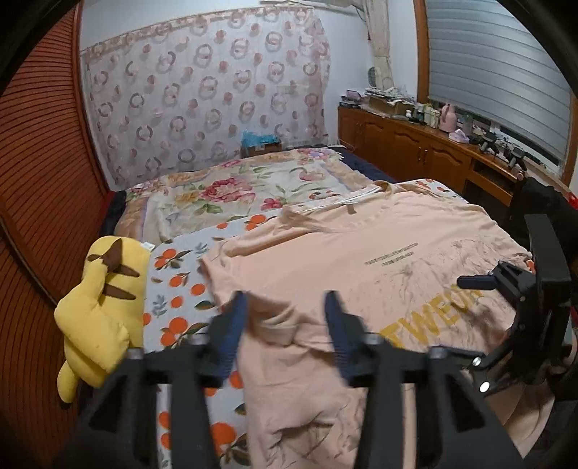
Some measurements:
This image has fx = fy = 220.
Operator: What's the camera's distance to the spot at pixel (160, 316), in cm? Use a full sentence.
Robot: Measured from the camera, the spot at pixel (160, 316) is 23.7 cm away.
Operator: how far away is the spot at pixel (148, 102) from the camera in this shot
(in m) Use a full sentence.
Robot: From the viewpoint of this photo, the spot at pixel (148, 102) is 1.330 m away.
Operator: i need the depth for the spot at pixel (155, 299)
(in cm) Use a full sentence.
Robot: The camera sees the spot at pixel (155, 299) at a depth of 25.7 cm.
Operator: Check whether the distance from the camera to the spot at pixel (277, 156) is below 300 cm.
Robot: Yes.
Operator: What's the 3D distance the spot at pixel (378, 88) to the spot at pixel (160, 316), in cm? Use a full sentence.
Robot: The direct distance between the spot at pixel (378, 88) and the spot at pixel (160, 316) works out to 233.7 cm.
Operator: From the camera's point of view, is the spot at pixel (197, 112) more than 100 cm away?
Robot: Yes.
